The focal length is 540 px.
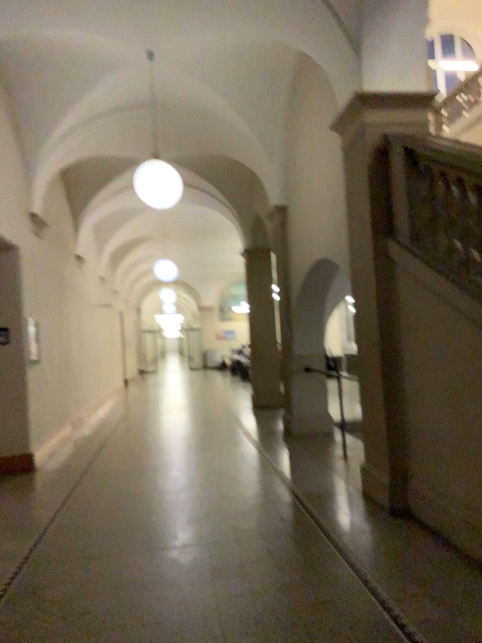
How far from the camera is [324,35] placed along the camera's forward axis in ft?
15.3

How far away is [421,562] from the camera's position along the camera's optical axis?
130 inches

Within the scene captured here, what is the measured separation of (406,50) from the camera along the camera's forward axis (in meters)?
4.30

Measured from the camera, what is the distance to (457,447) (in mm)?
3416

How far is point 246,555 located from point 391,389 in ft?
5.51

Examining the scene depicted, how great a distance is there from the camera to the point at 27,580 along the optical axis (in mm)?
3334

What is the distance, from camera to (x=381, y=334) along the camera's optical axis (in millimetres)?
4328

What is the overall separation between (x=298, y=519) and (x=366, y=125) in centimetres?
324

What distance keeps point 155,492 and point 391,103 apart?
3.96 m

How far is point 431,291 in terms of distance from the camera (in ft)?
12.0

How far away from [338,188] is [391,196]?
2.77ft

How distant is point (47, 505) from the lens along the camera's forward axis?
4766 mm

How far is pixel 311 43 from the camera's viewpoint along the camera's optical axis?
4738mm

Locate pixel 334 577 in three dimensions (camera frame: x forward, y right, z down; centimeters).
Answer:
(314, 55, 154)

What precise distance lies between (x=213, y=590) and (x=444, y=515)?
160 cm

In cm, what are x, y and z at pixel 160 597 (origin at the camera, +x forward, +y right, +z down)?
(302, -44, 159)

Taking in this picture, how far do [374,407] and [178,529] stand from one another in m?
1.80

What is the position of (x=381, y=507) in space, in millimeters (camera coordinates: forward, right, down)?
(4348, 1143, 1556)
